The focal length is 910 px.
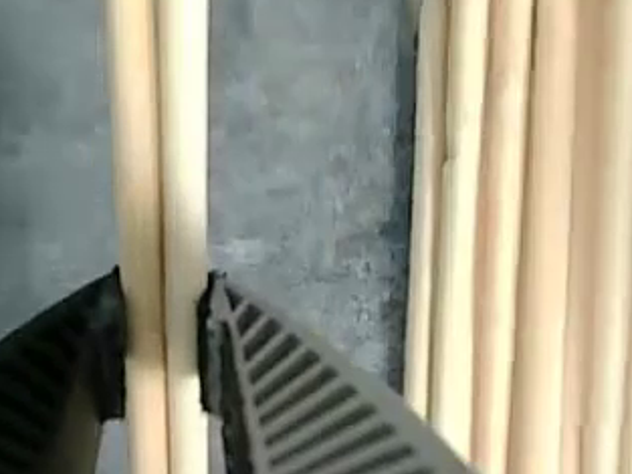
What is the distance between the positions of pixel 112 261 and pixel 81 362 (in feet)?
0.188

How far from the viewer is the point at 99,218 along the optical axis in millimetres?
161

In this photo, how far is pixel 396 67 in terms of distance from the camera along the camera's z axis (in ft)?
0.495

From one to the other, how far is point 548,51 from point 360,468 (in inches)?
3.33

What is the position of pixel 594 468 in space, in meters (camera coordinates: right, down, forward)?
(0.052, 0.044, 0.187)

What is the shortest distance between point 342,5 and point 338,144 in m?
0.024

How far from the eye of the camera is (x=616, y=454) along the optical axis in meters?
0.187

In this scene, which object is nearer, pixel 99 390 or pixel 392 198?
pixel 99 390

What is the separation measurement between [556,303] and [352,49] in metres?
0.059

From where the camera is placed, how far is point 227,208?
16.1cm

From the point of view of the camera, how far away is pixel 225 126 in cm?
15.4

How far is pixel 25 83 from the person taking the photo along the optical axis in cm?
14.9

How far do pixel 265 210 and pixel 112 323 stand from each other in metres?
0.051

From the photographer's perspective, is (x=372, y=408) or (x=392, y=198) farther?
(x=392, y=198)

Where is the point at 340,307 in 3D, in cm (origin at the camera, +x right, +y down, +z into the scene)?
(0.4, 1.3, 17.2)

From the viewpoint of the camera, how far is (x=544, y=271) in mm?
166

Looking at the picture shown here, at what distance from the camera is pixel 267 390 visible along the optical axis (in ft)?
0.345

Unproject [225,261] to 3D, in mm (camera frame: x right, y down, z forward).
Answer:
(-16, 4, 166)

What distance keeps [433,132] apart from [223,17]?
40 millimetres

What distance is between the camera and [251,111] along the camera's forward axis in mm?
153
